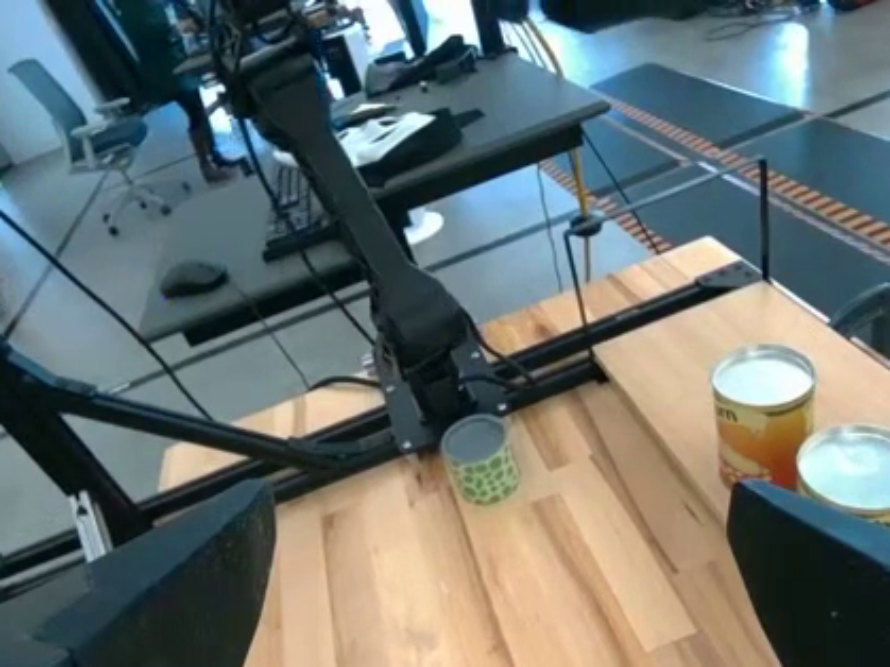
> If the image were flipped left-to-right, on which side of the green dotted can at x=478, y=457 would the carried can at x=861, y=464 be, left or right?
Left.
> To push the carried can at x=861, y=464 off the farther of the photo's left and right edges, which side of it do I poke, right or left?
Right.
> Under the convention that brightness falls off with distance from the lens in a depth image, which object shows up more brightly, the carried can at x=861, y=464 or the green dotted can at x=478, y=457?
The carried can.
